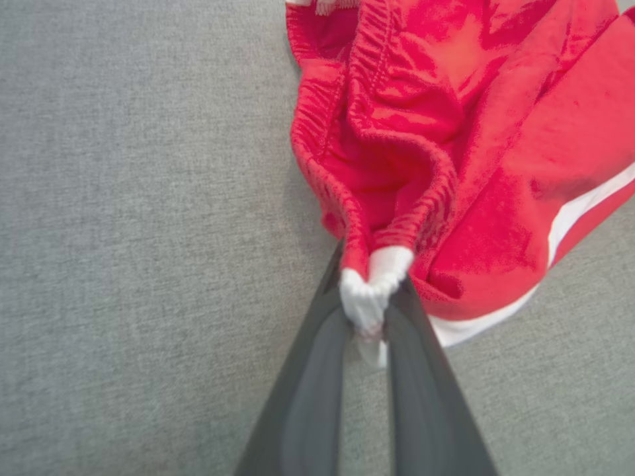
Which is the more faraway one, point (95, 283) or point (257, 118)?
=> point (257, 118)
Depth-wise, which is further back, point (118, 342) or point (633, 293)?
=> point (633, 293)
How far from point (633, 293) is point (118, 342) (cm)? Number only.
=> 24.2
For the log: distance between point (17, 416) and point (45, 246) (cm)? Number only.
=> 5.8
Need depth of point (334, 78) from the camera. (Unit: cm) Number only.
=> 13.6
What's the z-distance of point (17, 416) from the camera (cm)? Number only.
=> 11.2
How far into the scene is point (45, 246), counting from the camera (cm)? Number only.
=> 13.0
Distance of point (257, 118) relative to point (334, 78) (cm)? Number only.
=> 4.5
